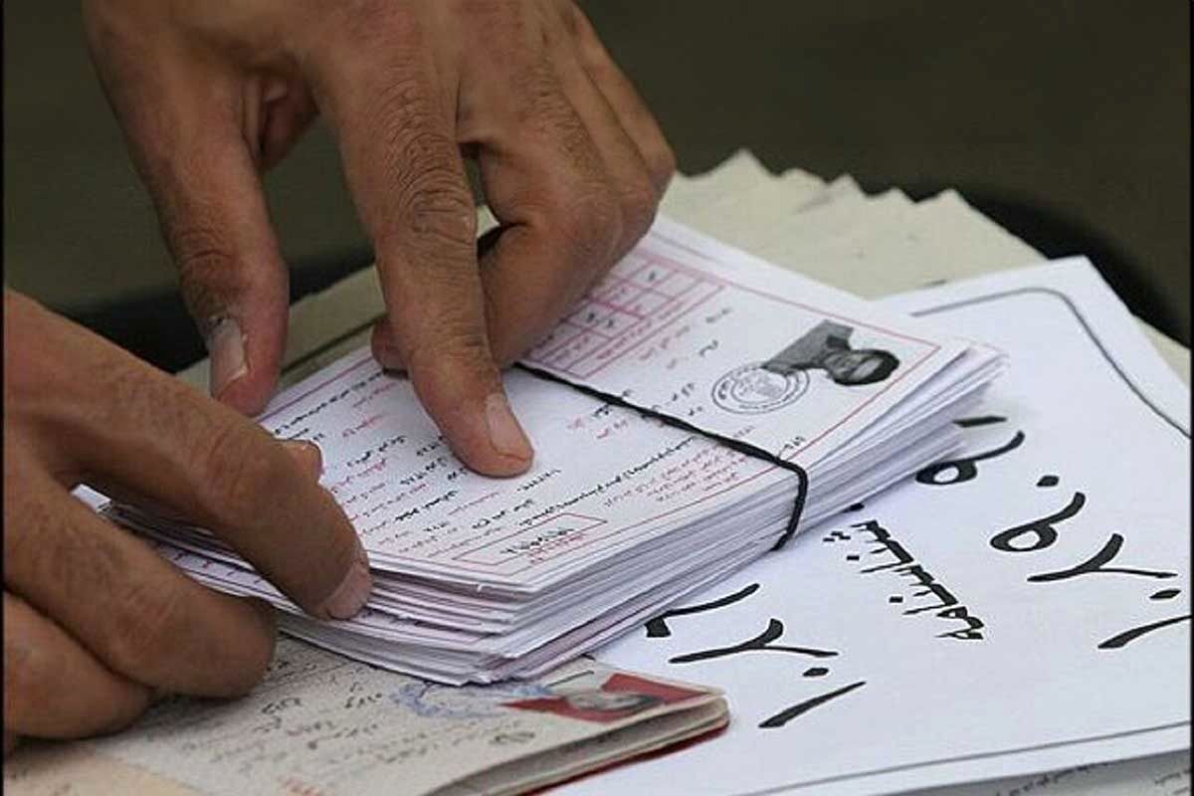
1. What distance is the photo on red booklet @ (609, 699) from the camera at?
Roughly 63.0 centimeters from the viewpoint.
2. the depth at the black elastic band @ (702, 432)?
Its depth is about 70.6 centimeters.
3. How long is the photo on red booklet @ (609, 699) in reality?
Around 3.8 centimeters, longest side.
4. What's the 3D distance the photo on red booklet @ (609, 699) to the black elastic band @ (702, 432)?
Looks like 9.4 centimeters.
